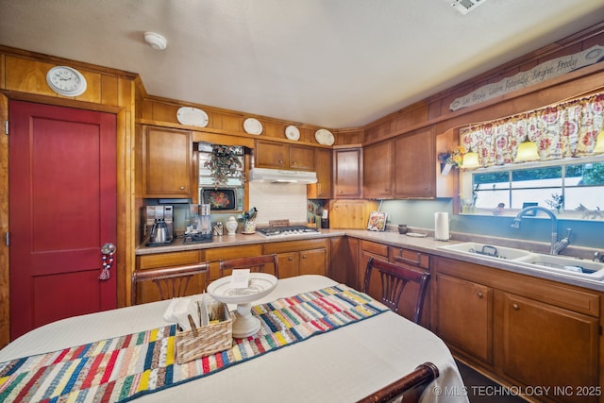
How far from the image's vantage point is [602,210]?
5.28 ft

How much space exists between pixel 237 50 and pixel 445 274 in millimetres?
2429

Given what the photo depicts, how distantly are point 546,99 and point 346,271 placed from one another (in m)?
2.52

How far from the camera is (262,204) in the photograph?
3.27m

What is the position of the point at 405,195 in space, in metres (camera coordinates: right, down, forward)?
(1.22, -0.07, 2.71)

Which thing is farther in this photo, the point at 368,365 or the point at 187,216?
the point at 187,216

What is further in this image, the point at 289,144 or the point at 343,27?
the point at 289,144

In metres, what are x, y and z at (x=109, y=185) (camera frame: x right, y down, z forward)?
(-1.63, -0.14, 1.94)

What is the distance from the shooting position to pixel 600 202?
1.63m

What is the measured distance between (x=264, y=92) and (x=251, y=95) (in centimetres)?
16

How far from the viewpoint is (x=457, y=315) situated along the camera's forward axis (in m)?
1.85

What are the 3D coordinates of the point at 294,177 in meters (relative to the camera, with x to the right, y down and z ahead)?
(-0.09, -0.30, 2.96)

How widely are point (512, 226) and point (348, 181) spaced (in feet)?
6.33

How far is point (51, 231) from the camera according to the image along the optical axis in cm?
179

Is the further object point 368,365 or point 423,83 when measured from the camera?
point 423,83

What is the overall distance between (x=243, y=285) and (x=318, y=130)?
2817 millimetres

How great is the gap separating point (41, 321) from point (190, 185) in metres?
1.58

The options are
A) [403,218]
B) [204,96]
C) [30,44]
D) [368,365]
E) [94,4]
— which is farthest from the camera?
[403,218]

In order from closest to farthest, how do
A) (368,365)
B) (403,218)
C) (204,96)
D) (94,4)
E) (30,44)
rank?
(368,365) < (94,4) < (30,44) < (204,96) < (403,218)

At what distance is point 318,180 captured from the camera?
11.2 ft

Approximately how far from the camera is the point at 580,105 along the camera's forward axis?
1.63 m

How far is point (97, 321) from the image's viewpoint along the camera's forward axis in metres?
1.05

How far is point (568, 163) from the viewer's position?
178 centimetres
